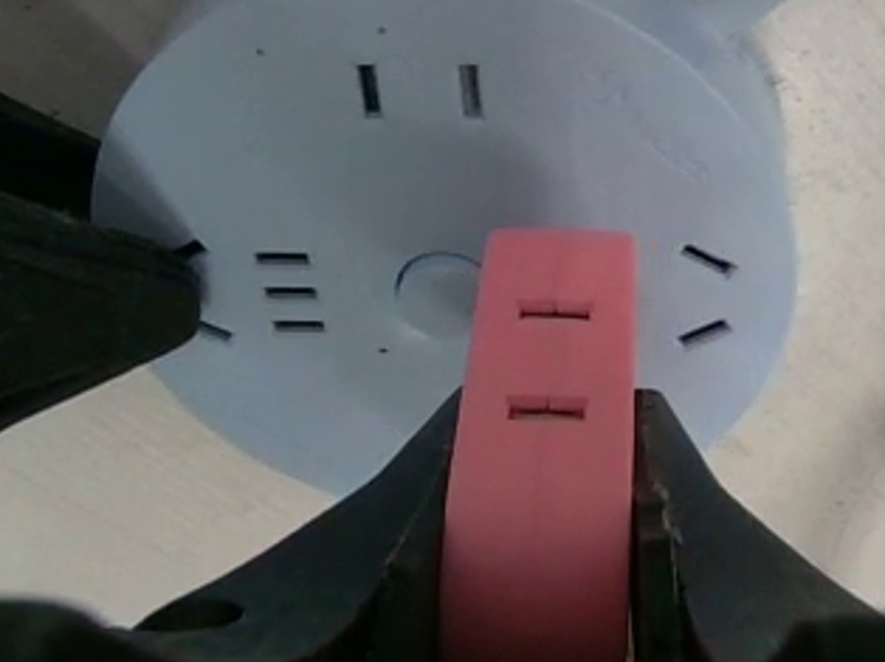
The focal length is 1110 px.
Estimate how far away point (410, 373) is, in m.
0.168
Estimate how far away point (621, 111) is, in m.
0.139
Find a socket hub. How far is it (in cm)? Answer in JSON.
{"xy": [551, 23], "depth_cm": 13.2}
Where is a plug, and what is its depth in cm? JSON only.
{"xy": [548, 528], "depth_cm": 9.5}
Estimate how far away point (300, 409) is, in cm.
17.5
